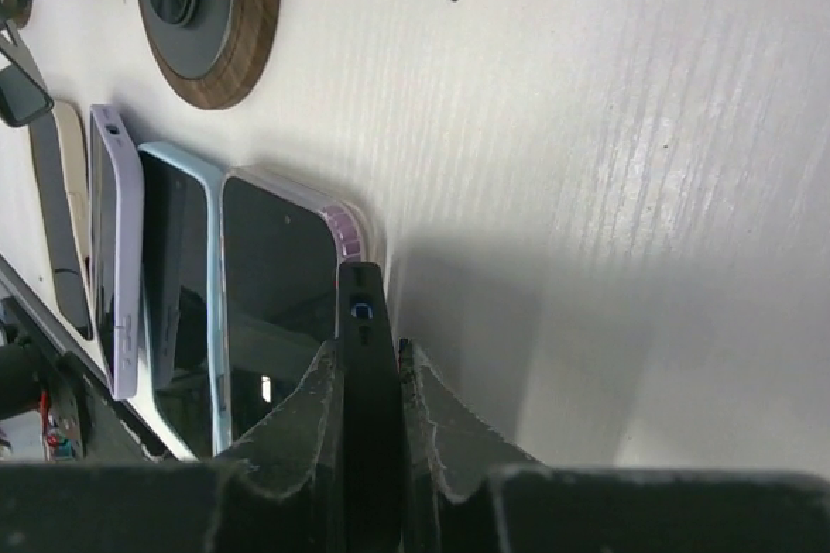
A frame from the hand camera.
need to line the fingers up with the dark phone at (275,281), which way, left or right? Left for the dark phone at (275,281).
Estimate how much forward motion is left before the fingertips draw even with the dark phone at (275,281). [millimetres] 54 millimeters forward.
